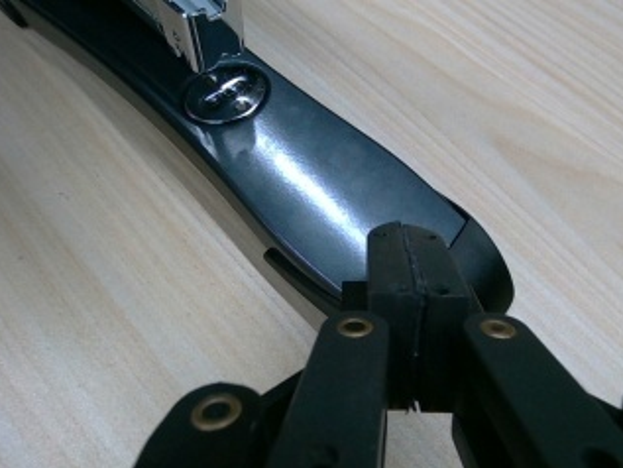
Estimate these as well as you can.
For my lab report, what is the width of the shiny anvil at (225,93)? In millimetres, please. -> 26mm.
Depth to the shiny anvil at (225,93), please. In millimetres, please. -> 133mm.
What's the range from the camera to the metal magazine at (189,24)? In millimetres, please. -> 117mm.
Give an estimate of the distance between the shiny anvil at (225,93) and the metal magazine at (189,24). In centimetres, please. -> 2.2cm.
